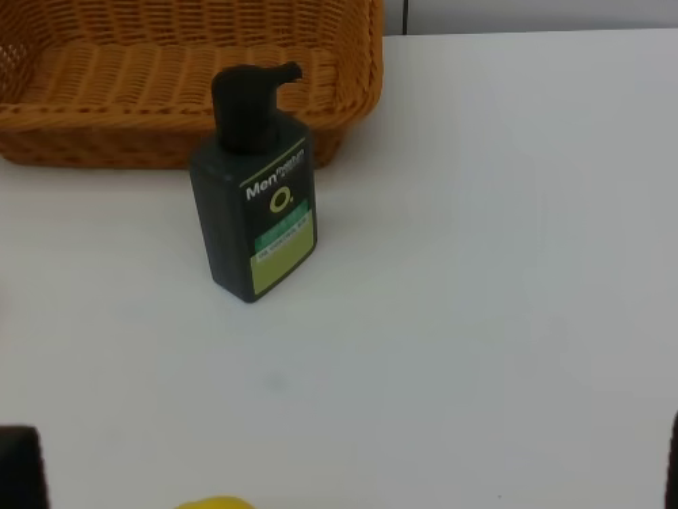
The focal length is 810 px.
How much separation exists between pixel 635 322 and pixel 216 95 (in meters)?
0.268

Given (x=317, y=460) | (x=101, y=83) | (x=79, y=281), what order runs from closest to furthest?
(x=317, y=460) < (x=79, y=281) < (x=101, y=83)

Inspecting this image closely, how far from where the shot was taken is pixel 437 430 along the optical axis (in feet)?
1.425

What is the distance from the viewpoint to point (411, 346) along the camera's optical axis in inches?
18.52

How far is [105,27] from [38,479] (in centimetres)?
60.6

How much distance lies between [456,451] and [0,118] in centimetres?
33.8

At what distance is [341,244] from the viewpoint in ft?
1.719

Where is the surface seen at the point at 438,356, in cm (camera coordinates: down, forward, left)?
(5.8, 46.5, -5.7)

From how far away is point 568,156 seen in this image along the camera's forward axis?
566 mm

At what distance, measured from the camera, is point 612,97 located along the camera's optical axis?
1.983ft

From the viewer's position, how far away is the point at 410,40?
26.07 inches

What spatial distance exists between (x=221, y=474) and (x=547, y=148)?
315 mm

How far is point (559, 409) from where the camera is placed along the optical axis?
0.440 m

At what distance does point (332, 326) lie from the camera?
48.2 cm

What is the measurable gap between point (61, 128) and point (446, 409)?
0.289 meters

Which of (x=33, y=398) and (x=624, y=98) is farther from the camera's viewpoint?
(x=624, y=98)

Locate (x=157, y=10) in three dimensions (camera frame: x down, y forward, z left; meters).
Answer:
(-0.193, 0.646, 0.143)

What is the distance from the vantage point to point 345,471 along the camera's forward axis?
0.422m

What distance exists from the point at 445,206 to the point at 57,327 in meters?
0.256

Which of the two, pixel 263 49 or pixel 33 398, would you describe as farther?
pixel 263 49

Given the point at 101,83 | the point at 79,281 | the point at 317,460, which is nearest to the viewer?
the point at 317,460

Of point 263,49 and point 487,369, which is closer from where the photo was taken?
point 487,369

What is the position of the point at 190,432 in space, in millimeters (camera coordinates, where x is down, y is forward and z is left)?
(96, 441, 80)
